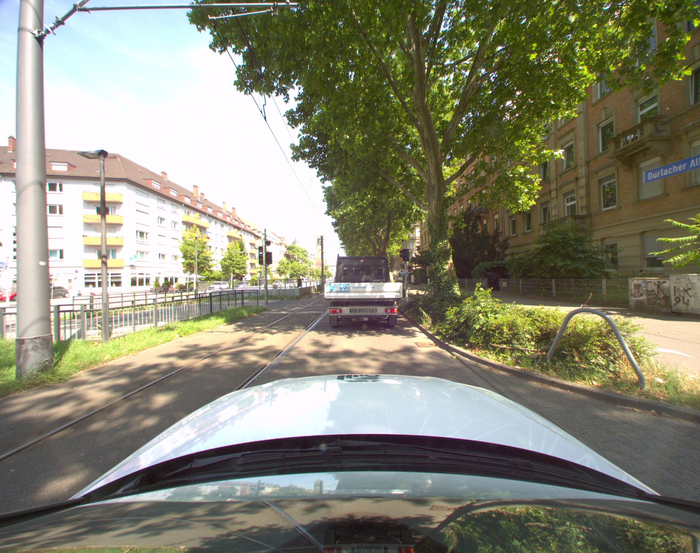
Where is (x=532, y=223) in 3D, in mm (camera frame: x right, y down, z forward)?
(15457, -4413, 22727)

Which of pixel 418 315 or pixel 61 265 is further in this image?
pixel 61 265

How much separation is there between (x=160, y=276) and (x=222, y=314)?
36866 millimetres

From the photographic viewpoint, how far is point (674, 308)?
7.20 metres

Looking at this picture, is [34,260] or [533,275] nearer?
[34,260]

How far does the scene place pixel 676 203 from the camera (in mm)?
12542

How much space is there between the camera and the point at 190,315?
9.04m

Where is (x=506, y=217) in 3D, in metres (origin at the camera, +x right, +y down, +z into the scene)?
(15.49, -5.75, 26.73)

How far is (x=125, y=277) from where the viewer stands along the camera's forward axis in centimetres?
3512

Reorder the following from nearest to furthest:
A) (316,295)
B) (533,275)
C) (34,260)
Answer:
1. (34,260)
2. (533,275)
3. (316,295)

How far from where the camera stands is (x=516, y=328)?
467 cm

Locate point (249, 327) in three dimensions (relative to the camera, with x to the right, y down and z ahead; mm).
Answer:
(-3321, 1642, 8254)

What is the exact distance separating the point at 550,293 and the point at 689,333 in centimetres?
827

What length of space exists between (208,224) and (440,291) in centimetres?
5579

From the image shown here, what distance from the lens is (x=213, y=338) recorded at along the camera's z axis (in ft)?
22.4

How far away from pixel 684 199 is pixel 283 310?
19.6 m

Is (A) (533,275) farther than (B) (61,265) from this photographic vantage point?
No

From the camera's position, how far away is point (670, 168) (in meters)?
3.26

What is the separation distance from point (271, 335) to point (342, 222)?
1994cm

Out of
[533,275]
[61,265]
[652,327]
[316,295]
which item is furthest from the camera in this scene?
[61,265]

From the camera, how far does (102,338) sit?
6801mm

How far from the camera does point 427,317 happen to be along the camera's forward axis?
27.3ft

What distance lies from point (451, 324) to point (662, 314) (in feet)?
22.3
